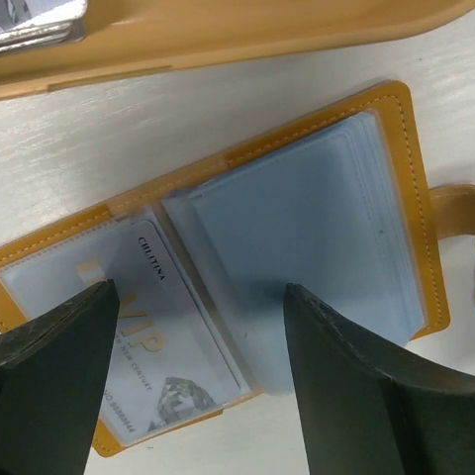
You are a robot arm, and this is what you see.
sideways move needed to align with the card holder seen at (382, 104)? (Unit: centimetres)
right by 5.6 cm

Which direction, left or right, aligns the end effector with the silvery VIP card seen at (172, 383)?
left

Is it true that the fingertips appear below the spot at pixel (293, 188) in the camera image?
yes

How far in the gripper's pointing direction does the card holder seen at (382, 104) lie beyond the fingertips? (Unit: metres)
~0.036 m

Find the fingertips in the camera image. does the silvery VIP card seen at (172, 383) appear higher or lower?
lower

